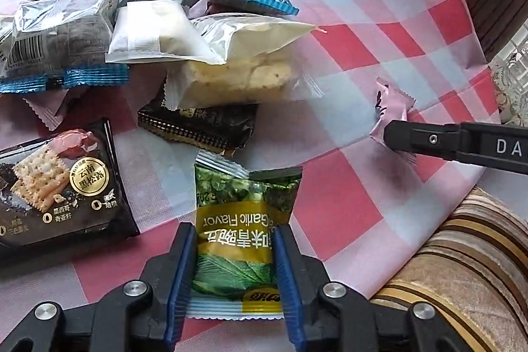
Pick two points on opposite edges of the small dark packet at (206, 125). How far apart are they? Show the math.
Actual size ≈ 6.3 cm
Opposite edges: (138, 116), (252, 132)
Size in pixels = √((252 - 138)² + (132 - 116)²) = 115 px
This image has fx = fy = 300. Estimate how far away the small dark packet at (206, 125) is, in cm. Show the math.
Depth = focal length × actual size / size in pixels = 300 × 6.3 / 115 = 16.4 cm
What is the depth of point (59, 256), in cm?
12.1
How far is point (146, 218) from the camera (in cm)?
14.2
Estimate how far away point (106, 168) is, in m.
0.136
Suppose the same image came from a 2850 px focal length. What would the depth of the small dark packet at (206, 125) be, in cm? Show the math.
Depth = focal length × actual size / size in pixels = 2850 × 6.3 / 115 = 156.1 cm
